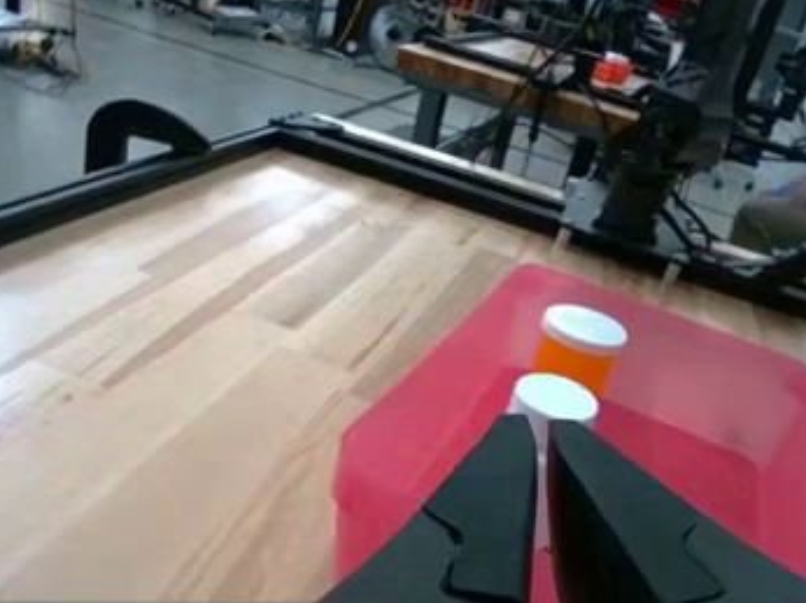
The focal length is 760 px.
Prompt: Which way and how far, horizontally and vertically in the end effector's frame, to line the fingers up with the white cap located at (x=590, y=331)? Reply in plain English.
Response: Move 4.6 cm right and 7.9 cm down.

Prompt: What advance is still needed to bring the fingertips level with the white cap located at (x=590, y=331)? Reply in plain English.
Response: 27.1 cm in the pointing direction.

